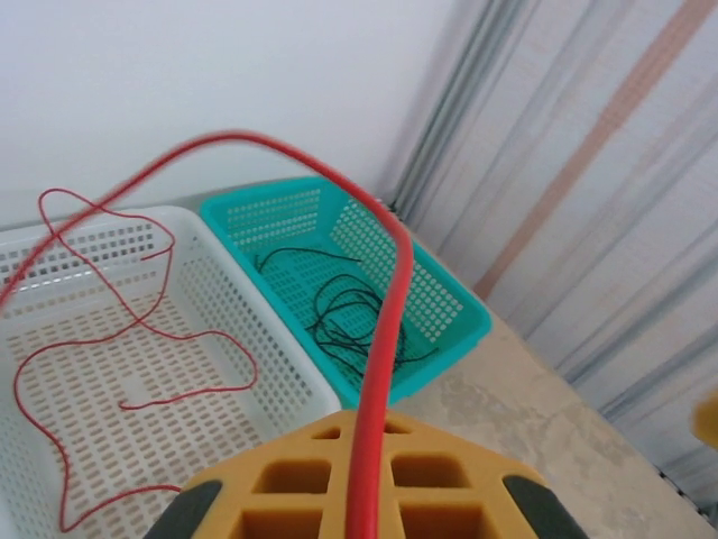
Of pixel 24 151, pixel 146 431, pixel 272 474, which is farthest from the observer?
pixel 24 151

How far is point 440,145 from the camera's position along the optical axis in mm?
837

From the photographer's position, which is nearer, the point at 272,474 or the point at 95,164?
the point at 272,474

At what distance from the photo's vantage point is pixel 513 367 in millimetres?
687

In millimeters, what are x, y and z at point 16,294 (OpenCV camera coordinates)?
(-359, 30, 459)

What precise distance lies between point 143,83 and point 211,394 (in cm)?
36.3

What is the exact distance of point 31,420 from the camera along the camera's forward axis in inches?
15.64

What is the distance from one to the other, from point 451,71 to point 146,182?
53.5 cm

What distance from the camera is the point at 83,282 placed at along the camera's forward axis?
503 mm

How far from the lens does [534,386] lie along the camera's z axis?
674 mm

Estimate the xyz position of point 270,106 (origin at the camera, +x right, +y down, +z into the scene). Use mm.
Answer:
(-121, -232, 630)

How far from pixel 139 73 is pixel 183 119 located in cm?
8.0

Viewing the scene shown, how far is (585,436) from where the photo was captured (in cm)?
63.5

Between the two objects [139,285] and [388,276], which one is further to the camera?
[388,276]

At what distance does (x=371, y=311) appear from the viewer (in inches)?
26.24

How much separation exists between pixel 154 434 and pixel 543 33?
0.754 metres

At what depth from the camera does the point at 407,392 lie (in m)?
0.459
